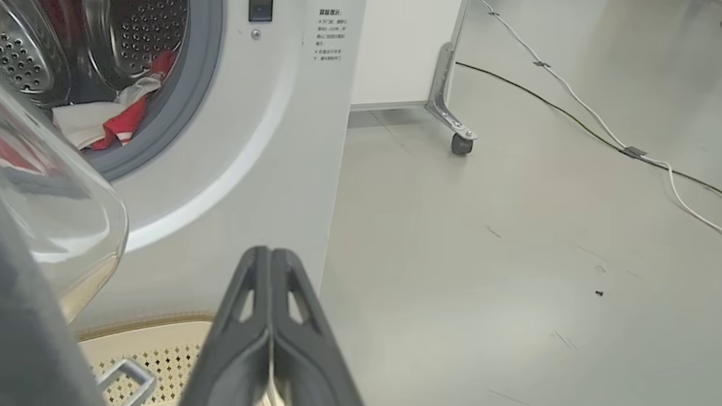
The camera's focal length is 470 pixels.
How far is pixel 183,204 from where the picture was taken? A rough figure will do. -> Around 47 cm.
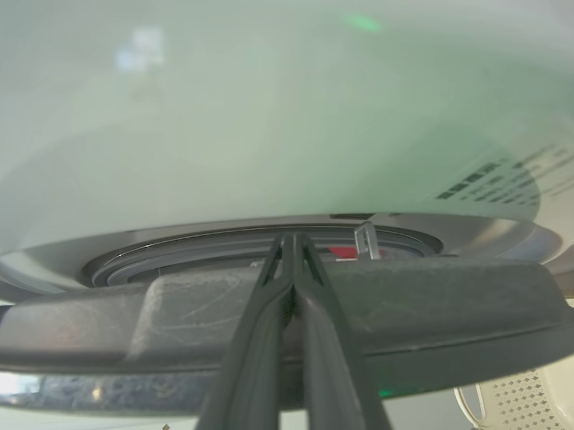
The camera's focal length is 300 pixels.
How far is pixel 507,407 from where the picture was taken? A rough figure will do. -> Around 42 cm.
